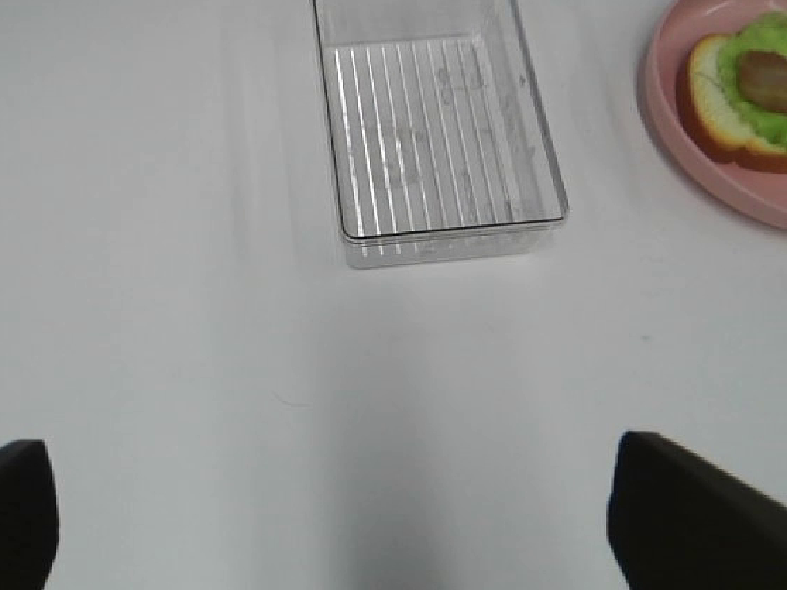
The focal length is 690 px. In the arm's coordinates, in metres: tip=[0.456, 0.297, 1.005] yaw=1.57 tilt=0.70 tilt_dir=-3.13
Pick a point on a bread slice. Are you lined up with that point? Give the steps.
Bread slice: at (728, 134)
Where the gripper would land if lowered straight down: (322, 527)
Offset right in the picture ≈ 0.252 m
Offset up in the picture ≈ 0.239 m
Picture right, in the arm's axes = (cos(yaw), sin(yaw)) = (cos(1.57), sin(1.57)) = (0.001, 1.000)
Picture up, in the arm's axes = (-sin(yaw), cos(yaw)) = (-1.000, 0.001)
Move = offset right · picture right + offset up · picture up = 0.252 · (0.001, 1.000) + 0.239 · (-1.000, 0.001) = (-0.239, 0.252) m
Target = tip + move = (0.456, 0.297) + (-0.239, 0.252) = (0.217, 0.549) m
Distance to move = √((-0.239)² + 0.252²) = 0.347 m
Lined up (within 0.02 m)? 0.347 ≥ 0.02, so no
